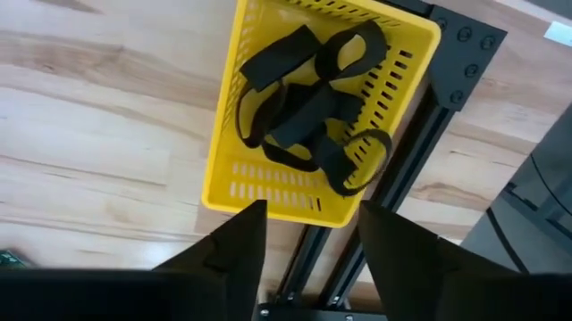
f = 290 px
[request] Looking at this photo, what's the depth of the yellow basket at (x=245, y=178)? [meters] A rough figure will do.
[reply] 0.24
[request] Left/right offset of the yellow basket with respect to the end effector? [meters] A rough figure will do. Positive means right.
[reply] -0.04
